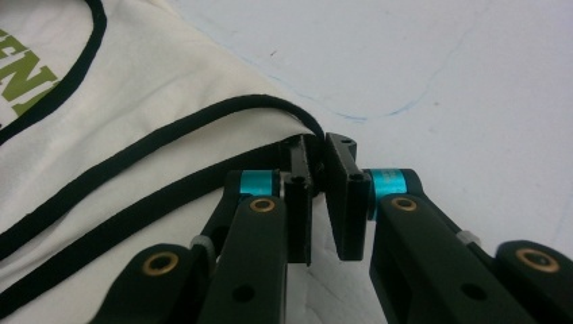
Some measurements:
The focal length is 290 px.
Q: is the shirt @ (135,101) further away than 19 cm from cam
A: nope
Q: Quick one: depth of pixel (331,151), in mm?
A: 94 mm or so.
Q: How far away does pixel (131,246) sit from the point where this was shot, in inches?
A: Pixel (131,246) sits about 4.3 in away.
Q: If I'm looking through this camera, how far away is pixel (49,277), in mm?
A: Pixel (49,277) sits about 102 mm away.
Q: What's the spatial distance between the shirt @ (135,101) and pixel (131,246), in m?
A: About 0.068 m.
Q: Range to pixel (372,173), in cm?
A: 8.6 cm.
